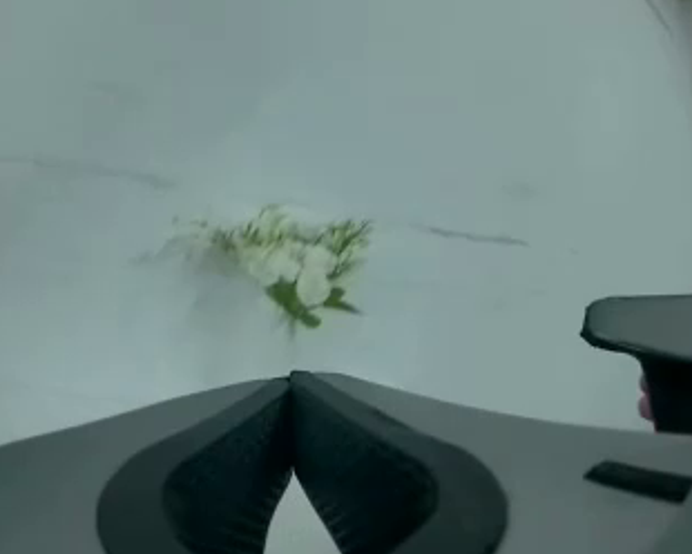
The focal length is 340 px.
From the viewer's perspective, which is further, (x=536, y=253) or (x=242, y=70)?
(x=536, y=253)

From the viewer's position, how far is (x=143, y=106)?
1.129 ft

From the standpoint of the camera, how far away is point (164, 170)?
38.0cm

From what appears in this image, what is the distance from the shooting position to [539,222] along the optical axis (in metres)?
0.745

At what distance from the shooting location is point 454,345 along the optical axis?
69.7cm

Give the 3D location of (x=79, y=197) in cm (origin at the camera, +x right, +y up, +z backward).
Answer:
(-33.7, 8.8, -34.0)

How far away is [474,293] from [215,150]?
558 millimetres

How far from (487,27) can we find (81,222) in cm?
80.8

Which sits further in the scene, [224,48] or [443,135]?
[443,135]

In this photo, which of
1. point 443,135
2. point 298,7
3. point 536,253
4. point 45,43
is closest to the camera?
point 45,43

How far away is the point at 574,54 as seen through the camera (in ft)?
2.334

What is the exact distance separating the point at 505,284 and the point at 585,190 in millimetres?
407

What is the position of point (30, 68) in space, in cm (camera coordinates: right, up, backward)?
(-39.9, 24.9, -26.0)

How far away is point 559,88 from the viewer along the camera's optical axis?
697 mm

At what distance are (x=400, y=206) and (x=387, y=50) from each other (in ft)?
0.864

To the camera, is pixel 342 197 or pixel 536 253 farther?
pixel 536 253

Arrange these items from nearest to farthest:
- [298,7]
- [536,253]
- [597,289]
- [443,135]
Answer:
1. [298,7]
2. [443,135]
3. [536,253]
4. [597,289]

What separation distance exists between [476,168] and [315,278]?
1.398 ft

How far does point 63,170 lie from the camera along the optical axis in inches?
12.67

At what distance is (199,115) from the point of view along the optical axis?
0.380 metres

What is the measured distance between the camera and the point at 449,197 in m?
0.598

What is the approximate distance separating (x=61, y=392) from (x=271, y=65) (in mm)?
565

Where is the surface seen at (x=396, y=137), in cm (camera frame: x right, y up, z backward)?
(8.7, 22.4, -51.8)
